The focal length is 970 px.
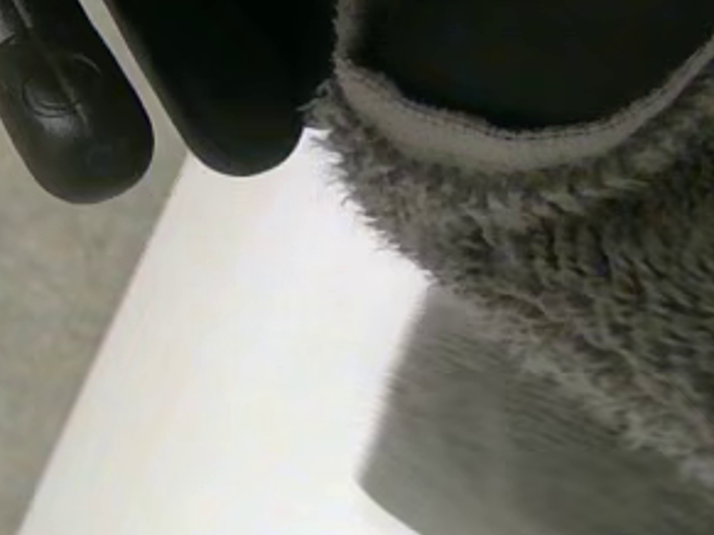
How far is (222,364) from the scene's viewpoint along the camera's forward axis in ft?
1.566

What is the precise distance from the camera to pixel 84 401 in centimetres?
62.2

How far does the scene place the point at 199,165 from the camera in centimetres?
62.3

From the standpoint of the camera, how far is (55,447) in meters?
0.635

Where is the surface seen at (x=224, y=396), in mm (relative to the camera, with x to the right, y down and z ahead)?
(-63, 60, 461)

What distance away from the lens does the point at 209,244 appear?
554mm

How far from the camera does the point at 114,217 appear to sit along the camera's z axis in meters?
0.633

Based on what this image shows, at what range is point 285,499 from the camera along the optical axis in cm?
38.0

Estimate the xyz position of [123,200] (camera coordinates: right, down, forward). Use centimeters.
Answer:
(-15.4, -4.5, 63.5)

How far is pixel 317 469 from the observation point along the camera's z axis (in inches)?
14.57

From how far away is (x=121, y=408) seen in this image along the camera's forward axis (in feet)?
1.846
